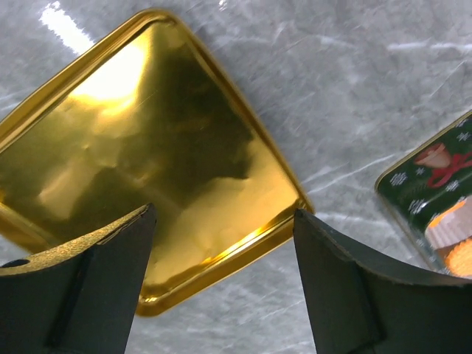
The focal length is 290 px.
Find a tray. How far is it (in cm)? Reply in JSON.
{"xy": [143, 122], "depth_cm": 17.6}
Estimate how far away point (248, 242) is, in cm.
23.4
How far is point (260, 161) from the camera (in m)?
0.199
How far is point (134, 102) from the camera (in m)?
0.169
